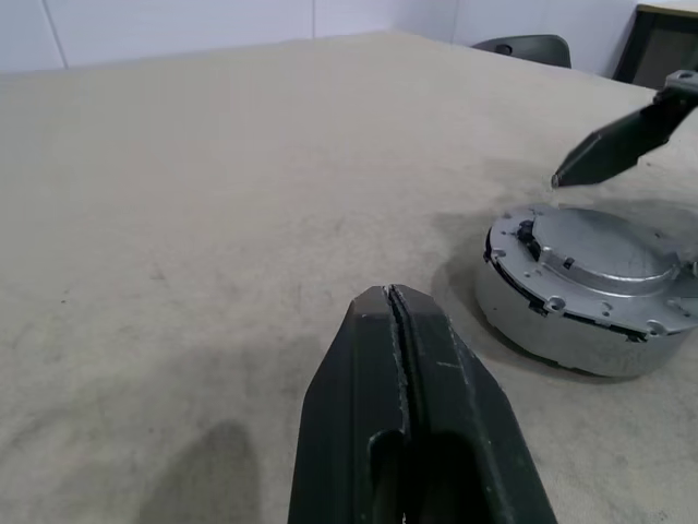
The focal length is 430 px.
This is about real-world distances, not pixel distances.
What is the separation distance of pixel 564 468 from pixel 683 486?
3.8 centimetres

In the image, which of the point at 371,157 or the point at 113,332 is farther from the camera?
the point at 371,157

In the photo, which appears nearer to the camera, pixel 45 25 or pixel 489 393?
pixel 489 393

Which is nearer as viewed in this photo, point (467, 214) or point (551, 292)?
point (551, 292)

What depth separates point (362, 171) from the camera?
0.33m

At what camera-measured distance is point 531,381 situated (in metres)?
0.17

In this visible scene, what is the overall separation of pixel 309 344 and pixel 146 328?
75mm

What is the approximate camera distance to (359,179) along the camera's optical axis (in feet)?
1.03

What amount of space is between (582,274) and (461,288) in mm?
62

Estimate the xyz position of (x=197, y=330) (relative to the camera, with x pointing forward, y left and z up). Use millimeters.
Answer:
(190, 69, -29)

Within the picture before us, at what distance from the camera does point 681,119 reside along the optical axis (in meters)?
0.21

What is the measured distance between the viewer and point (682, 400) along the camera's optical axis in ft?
0.55

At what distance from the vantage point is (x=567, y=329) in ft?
0.54

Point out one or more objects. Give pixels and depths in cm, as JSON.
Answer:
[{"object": "motor housing", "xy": [588, 329], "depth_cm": 16.0}]

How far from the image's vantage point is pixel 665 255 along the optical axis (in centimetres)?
17.7

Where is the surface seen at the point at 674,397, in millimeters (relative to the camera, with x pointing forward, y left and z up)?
(168, -130, -53)

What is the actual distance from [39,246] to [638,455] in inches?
12.14

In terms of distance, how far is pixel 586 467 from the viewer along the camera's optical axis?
0.14 m
